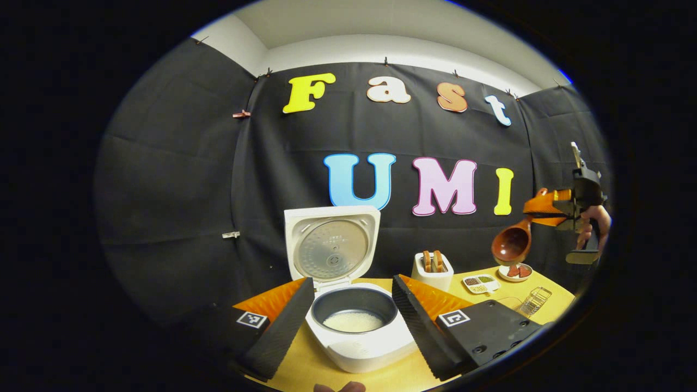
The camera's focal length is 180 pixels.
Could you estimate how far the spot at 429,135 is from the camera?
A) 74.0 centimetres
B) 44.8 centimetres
A
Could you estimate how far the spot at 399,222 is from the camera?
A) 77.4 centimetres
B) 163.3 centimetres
A
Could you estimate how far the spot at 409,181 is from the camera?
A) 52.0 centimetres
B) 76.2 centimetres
B
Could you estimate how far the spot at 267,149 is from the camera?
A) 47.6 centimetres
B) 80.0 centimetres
B
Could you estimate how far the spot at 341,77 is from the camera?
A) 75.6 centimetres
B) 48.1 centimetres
A
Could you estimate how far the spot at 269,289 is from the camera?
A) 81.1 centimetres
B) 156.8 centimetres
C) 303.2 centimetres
A
